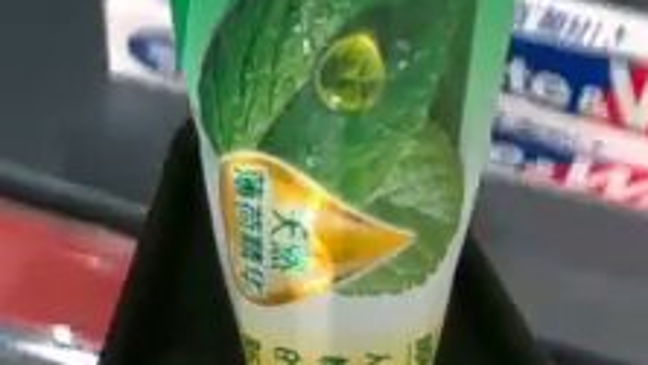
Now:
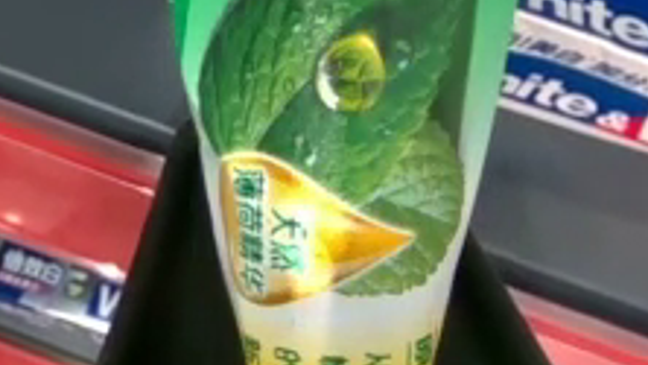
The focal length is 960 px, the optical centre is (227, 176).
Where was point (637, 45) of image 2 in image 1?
[556, 101]
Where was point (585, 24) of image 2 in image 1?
[501, 86]
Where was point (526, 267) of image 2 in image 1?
hidden
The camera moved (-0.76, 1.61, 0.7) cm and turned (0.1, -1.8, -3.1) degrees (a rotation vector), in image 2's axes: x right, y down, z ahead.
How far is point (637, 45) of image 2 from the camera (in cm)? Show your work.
Same point in image 1: (556, 101)
Lens distortion: small
Without the rotation = (556, 101) rotated by (-0.1, 1.8, 3.1) degrees = (594, 121)
Disparity in y = 121 - 45 = 76 px
Pixels from centre = 121 - 176 = -55 px
Depth = (focal length * move down - pixels from centre * move ahead) / disparity = (960 * 1.61 - (-55) * 0.7) / 76 = (1545.6 - (-38.5)) / 76 = 1584.1 / 76 = 20.8 cm
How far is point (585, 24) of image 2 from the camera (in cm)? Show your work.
Same point in image 1: (501, 86)
Lens distortion: small
Without the rotation = (501, 86) rotated by (-0.1, 1.8, 3.1) degrees = (538, 103)
Disparity in y = 103 - 24 = 79 px
Pixels from centre = 103 - 176 = -73 px
Depth = (focal length * move down - pixels from centre * move ahead) / disparity = (960 * 1.61 - (-73) * 0.7) / 79 = (1545.6 - (-51.1)) / 79 = 1596.7 / 79 = 20.2 cm
